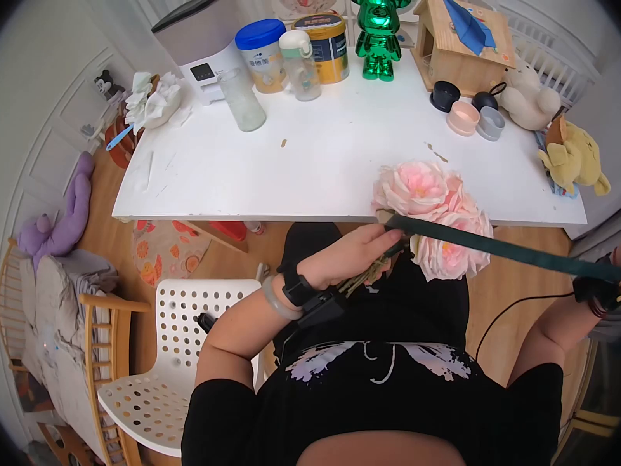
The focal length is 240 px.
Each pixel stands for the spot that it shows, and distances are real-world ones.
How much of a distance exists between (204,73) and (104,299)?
1.258 meters

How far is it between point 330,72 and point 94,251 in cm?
228.4

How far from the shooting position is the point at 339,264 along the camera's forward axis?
11.59 inches

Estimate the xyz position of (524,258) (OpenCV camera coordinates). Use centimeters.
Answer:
(19.2, 2.5, 14.9)

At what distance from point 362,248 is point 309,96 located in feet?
1.395

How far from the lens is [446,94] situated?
1.486 ft

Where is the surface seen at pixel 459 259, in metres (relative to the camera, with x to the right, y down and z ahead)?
(0.174, 0.031, 0.237)

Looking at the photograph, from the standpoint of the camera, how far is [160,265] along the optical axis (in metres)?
1.307

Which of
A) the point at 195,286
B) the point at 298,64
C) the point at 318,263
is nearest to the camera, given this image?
the point at 318,263

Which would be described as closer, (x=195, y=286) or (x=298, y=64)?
(x=298, y=64)

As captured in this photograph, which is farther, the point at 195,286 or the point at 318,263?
the point at 195,286

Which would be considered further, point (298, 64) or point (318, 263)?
point (298, 64)

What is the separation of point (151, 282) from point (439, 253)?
5.173ft

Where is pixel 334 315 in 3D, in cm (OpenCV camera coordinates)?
(3.2, 11.2, 31.0)

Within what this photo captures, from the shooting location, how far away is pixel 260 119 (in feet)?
1.670

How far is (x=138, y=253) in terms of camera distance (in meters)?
1.372

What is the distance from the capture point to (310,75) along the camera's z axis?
0.474m

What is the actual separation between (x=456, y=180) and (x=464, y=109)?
1.237 ft

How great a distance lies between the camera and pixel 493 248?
0.547 feet

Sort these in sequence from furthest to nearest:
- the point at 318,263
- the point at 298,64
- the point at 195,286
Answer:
the point at 195,286
the point at 298,64
the point at 318,263

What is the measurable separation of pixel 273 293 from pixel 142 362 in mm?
1588

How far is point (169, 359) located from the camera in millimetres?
680

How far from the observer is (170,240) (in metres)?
1.356
